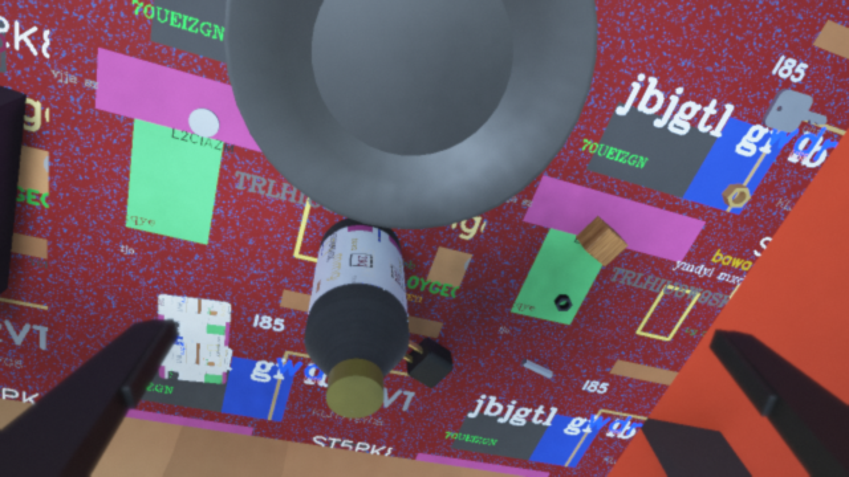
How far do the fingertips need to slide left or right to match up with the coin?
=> left 0.14 m
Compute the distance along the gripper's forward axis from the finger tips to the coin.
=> 0.27 m
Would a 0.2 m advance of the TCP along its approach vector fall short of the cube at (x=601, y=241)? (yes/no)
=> yes
